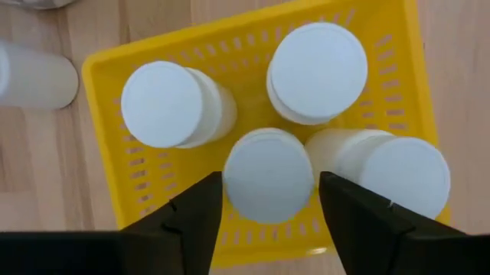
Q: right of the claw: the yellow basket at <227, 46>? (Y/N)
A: N
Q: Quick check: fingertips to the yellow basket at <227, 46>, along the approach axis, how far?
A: 37 mm
